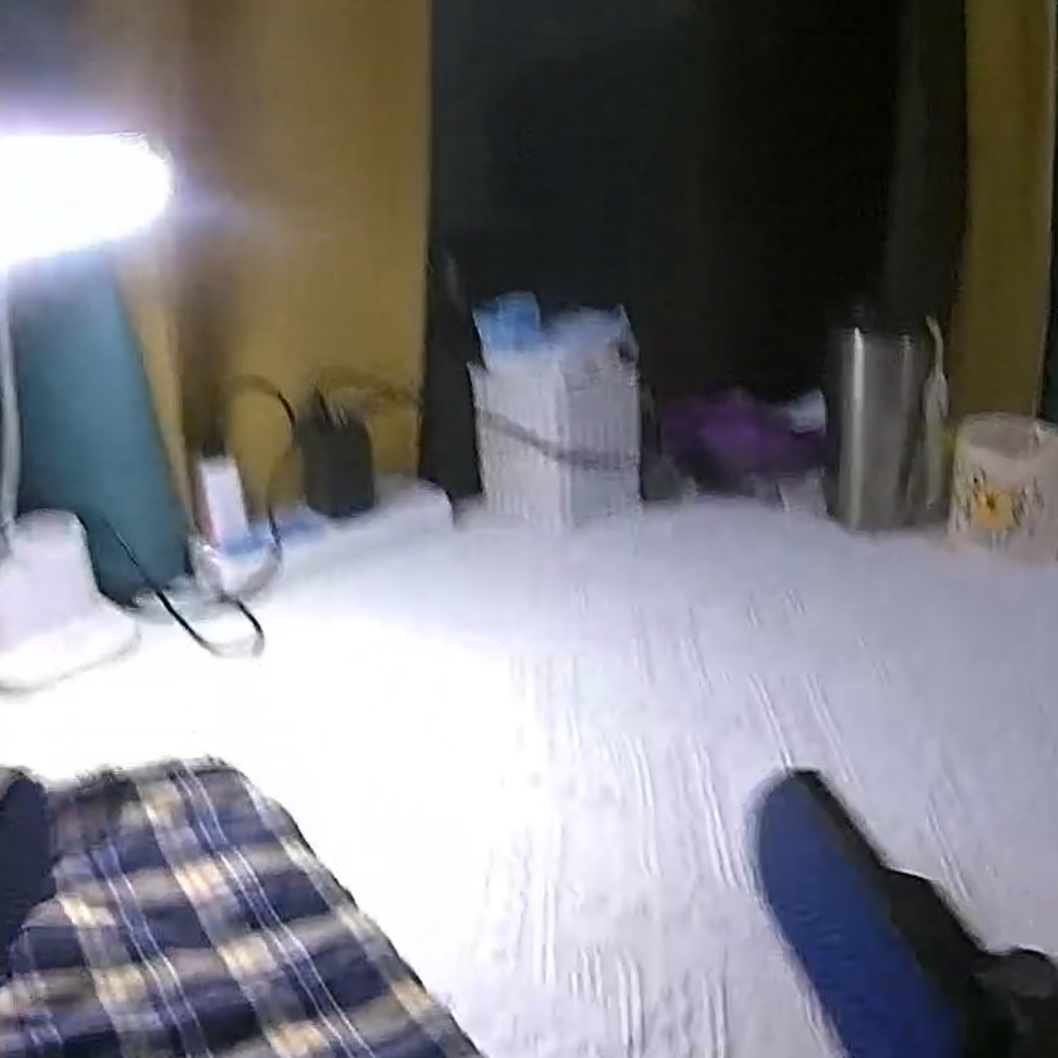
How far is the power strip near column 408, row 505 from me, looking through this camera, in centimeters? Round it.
68 centimeters
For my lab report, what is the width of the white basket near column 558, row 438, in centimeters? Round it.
12 centimeters
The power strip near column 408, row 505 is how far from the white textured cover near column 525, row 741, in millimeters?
271 millimeters
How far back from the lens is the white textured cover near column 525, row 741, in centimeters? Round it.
45 centimeters
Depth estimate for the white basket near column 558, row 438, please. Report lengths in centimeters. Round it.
64 centimeters
